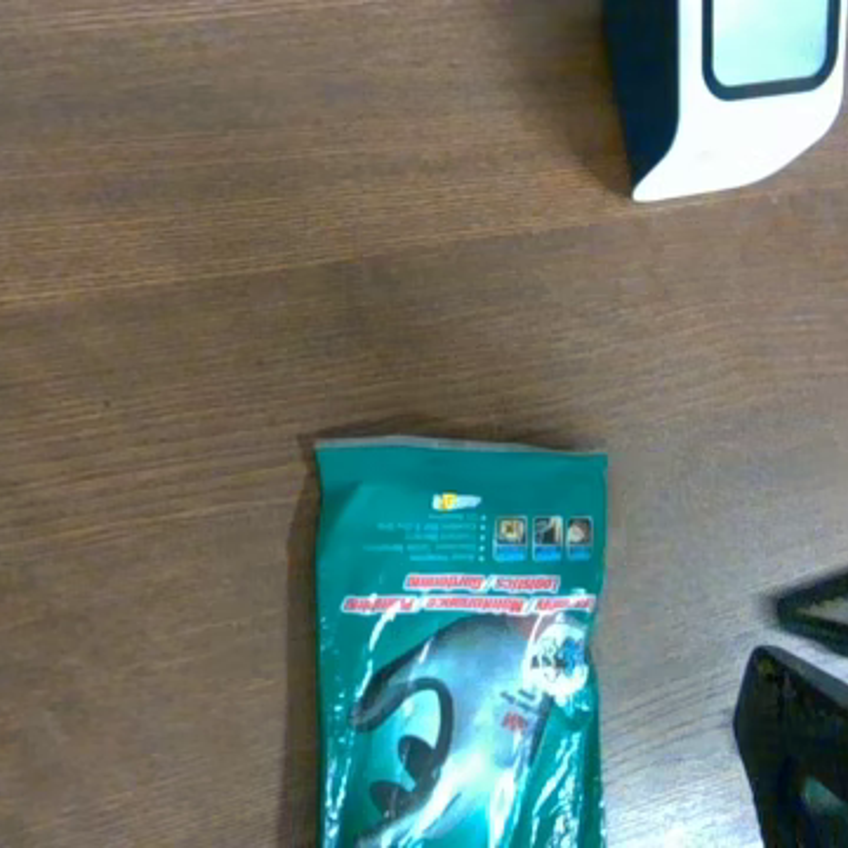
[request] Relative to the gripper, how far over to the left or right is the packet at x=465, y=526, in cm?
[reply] 4.4 centimeters right
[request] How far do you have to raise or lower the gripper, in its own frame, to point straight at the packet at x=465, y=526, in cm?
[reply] 11.8 centimeters down
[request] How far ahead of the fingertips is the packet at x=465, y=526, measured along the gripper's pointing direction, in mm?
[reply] ~215 millimeters
